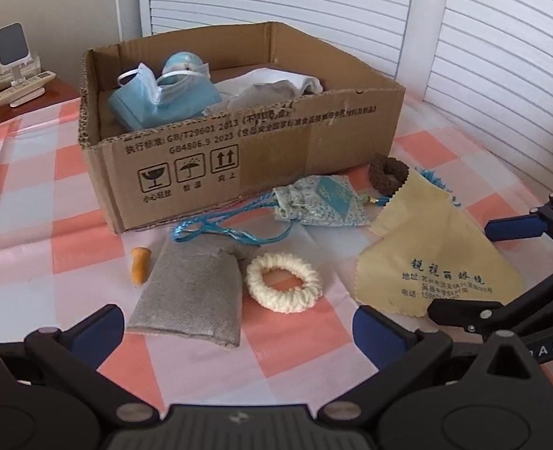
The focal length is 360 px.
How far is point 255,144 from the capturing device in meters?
0.232

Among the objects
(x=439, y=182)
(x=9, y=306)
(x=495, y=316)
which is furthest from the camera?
(x=439, y=182)

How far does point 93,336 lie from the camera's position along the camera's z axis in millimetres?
99

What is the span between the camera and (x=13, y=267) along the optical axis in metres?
0.199

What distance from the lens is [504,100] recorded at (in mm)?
388

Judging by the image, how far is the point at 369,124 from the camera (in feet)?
0.887

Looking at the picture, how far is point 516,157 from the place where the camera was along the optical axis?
0.417 m

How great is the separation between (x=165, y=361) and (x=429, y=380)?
14.4 cm

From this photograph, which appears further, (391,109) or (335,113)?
(391,109)

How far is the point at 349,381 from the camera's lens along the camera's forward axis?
0.574 feet

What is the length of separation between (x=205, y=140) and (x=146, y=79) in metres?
0.117

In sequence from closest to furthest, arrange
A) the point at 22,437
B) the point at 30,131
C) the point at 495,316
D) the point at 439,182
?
the point at 22,437, the point at 495,316, the point at 439,182, the point at 30,131

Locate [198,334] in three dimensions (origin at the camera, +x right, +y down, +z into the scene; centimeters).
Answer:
(-4.0, 5.8, 17.6)

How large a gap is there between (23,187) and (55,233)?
81 millimetres

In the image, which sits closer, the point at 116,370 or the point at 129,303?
the point at 116,370

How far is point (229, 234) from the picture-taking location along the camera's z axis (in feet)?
0.698

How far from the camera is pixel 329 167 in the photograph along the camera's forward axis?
284 mm

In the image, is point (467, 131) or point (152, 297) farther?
point (467, 131)

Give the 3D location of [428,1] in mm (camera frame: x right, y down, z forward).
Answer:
(215, -297, 376)

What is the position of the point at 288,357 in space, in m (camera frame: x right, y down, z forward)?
(0.007, 0.072, 0.184)

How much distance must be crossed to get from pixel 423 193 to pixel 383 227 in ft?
0.161

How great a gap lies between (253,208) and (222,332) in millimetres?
84

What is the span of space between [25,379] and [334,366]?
152 mm
